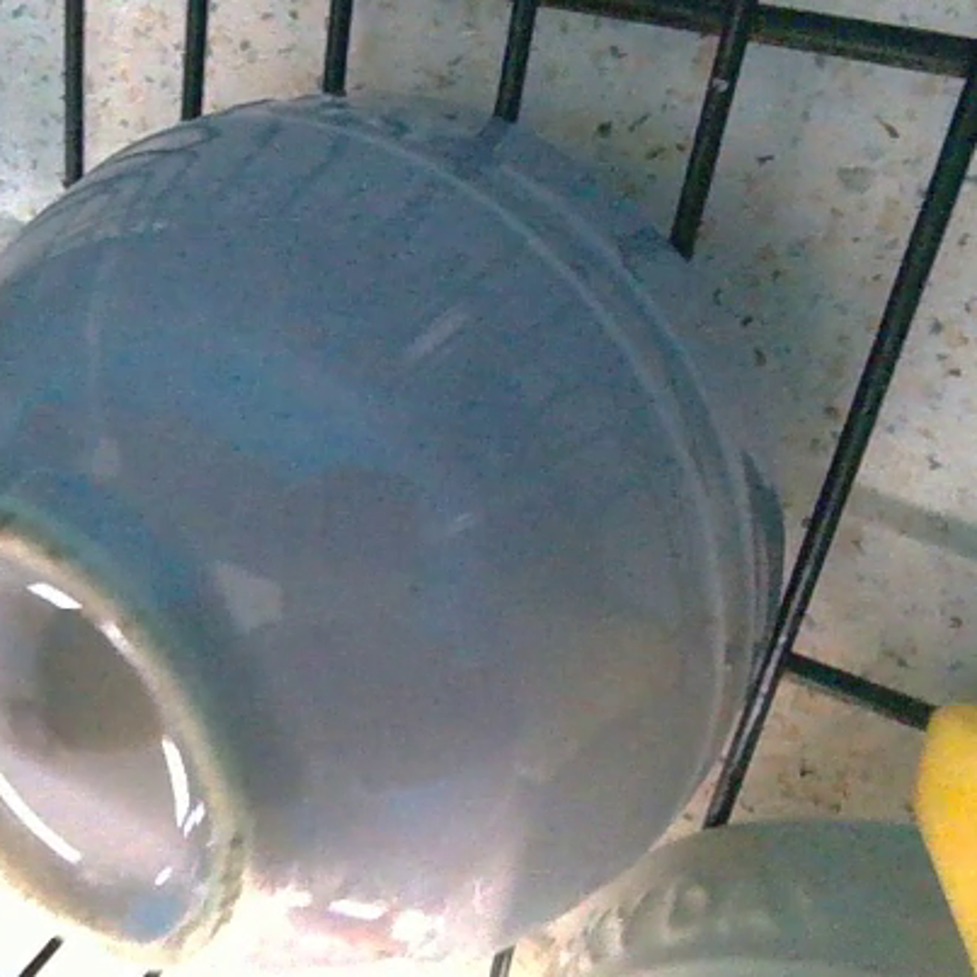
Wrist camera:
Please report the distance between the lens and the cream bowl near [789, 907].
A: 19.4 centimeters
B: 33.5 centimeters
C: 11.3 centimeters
C
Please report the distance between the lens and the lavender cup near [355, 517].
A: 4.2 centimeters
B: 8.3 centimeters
B
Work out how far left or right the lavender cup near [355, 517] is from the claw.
Left by 0.8 centimeters.
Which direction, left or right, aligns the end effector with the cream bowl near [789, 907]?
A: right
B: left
A
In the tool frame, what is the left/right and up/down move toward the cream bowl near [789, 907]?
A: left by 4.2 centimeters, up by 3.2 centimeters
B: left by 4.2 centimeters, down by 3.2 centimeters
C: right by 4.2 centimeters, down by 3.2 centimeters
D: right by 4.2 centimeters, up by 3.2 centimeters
C
